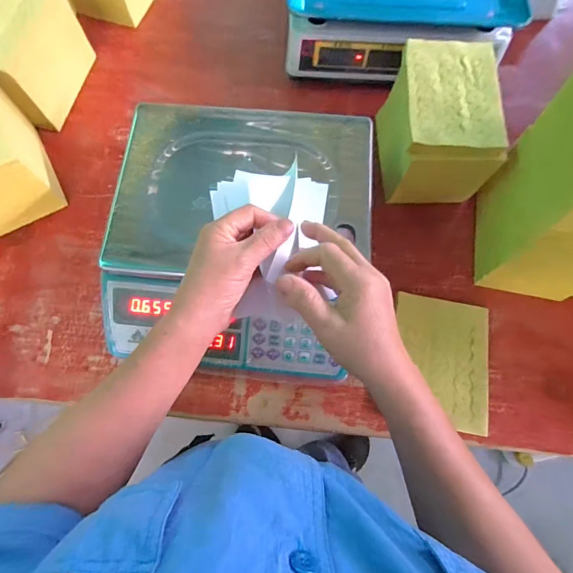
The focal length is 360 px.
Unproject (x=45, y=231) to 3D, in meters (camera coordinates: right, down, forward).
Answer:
(-0.351, -0.079, 0.499)

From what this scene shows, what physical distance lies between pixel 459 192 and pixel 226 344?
37.3cm

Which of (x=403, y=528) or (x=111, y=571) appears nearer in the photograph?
(x=111, y=571)

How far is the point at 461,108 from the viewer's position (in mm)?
455

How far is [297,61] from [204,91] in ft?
0.52

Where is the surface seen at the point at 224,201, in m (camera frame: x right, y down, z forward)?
(-0.072, -0.095, 0.407)

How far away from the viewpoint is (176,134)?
437 millimetres

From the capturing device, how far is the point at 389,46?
0.54m

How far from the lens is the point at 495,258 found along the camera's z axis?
0.47 metres

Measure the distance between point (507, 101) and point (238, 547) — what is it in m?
0.75

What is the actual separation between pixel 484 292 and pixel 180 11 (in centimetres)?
68.9

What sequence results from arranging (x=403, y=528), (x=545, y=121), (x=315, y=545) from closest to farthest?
1. (x=315, y=545)
2. (x=403, y=528)
3. (x=545, y=121)

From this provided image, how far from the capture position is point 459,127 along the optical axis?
445 millimetres

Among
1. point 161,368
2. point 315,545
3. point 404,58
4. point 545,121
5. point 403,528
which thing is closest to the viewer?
point 315,545

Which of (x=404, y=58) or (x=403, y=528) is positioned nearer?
(x=403, y=528)

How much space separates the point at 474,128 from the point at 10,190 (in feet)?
1.89

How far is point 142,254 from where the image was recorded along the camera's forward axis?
397 millimetres

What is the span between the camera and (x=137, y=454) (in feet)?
0.98

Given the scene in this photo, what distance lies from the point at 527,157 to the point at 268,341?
0.37 metres

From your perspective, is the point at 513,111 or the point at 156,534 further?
the point at 513,111

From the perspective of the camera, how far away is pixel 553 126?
40.9 centimetres

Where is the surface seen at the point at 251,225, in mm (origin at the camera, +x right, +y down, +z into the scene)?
(-33, -55, 332)

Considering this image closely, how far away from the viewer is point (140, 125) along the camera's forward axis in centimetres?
44.3
